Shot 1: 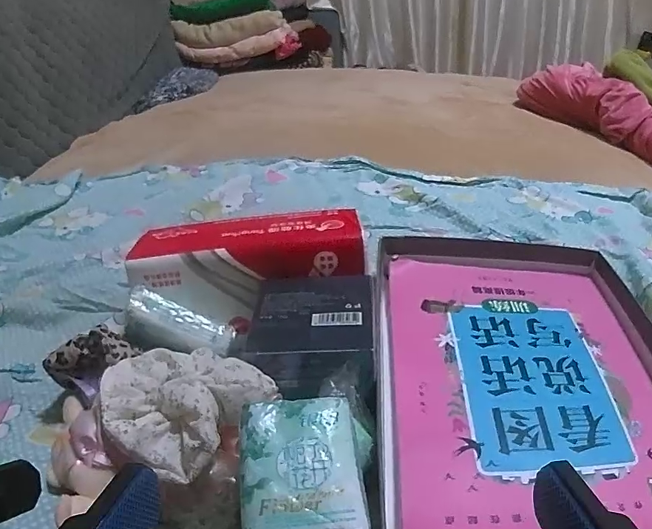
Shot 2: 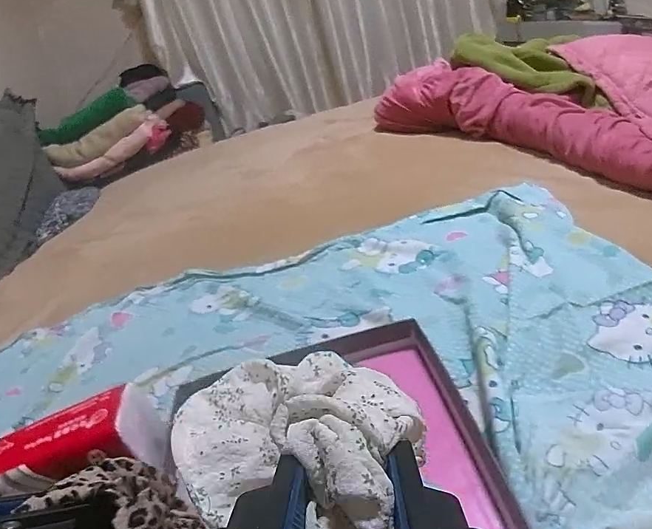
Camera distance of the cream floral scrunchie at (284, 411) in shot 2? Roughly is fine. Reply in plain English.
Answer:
The estimated depth of the cream floral scrunchie at (284, 411) in shot 2 from the camera is 13 centimeters.
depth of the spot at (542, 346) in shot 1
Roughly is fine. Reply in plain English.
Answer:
From where the picture was taken, the spot at (542, 346) in shot 1 is about 32 centimeters away.
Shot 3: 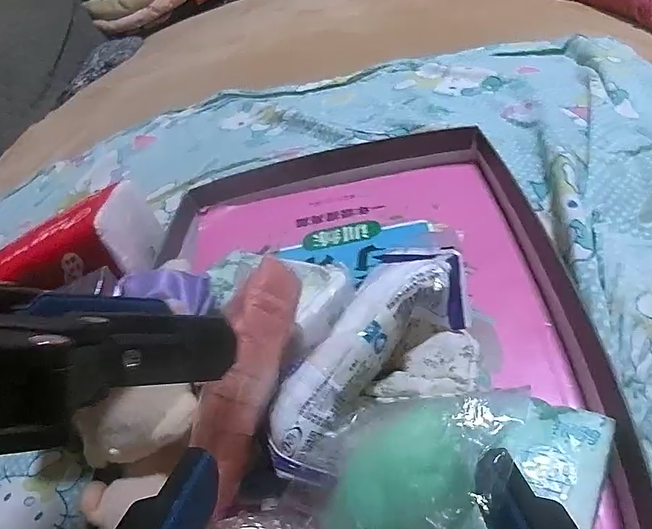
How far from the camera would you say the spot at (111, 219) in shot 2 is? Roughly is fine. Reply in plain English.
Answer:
The distance between the lens and the spot at (111, 219) in shot 2 is 117 centimeters.
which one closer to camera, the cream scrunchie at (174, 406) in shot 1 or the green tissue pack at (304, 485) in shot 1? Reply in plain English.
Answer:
In the depth comparison of the cream scrunchie at (174, 406) in shot 1 and the green tissue pack at (304, 485) in shot 1, the closer one is the green tissue pack.
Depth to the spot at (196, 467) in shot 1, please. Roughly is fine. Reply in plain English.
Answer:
Measured from the camera, the spot at (196, 467) in shot 1 is 19 centimeters away.
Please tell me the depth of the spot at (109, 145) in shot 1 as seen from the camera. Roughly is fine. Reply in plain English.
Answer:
The spot at (109, 145) in shot 1 lies at roughly 89 centimeters from the camera.
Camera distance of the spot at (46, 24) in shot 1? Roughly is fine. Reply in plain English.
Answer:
The depth of the spot at (46, 24) in shot 1 is 92 centimeters.
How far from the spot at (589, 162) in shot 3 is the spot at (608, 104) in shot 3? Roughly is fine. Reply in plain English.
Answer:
The direct distance between the spot at (608, 104) in shot 3 and the spot at (589, 162) in shot 3 works out to 10 centimeters.
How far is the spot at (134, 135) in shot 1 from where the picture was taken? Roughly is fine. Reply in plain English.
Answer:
From the lens, the spot at (134, 135) in shot 1 is about 95 centimeters away.
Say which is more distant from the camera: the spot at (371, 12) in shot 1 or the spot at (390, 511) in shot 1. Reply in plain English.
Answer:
Of the spot at (371, 12) in shot 1 and the spot at (390, 511) in shot 1, the camera is farther from the spot at (371, 12) in shot 1.
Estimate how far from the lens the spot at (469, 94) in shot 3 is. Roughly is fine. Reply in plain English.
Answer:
As far as I can tell, the spot at (469, 94) in shot 3 is 42 centimeters from the camera.
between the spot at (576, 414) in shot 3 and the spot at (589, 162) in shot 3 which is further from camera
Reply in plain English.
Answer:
As for the spot at (576, 414) in shot 3 and the spot at (589, 162) in shot 3, the farther away is the spot at (589, 162) in shot 3.
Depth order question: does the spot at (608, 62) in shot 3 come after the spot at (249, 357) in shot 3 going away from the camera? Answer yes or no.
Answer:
yes
